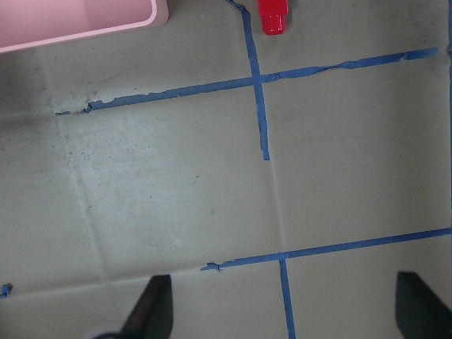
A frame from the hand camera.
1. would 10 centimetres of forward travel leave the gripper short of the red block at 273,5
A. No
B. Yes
B
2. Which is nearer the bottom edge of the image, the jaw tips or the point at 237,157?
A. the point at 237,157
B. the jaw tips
B
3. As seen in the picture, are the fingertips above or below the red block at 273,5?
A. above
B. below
B
